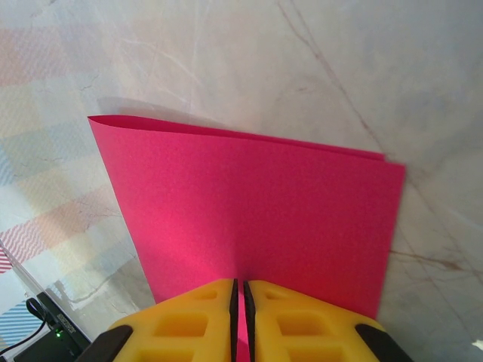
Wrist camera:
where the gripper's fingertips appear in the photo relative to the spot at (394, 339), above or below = above
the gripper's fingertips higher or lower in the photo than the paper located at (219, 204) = lower
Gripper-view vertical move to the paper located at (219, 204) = up
